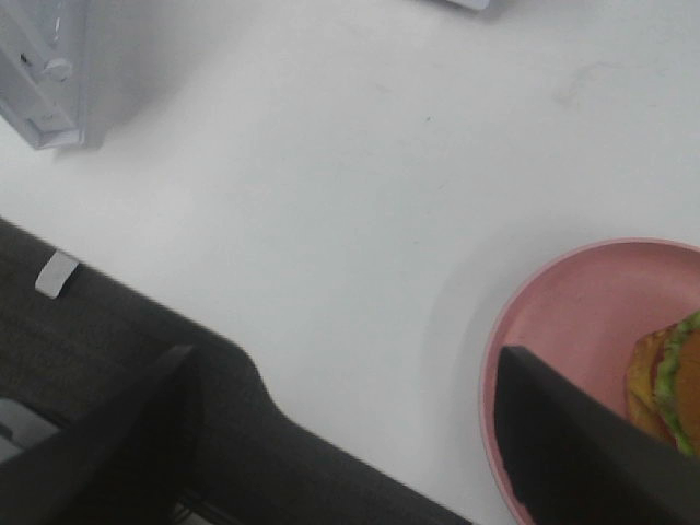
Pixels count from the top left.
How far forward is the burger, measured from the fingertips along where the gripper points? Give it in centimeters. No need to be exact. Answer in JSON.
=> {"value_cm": 14}
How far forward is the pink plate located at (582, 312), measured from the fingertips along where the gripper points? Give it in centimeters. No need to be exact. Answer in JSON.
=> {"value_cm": 20}
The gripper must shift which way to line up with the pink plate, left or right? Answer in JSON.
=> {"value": "right"}
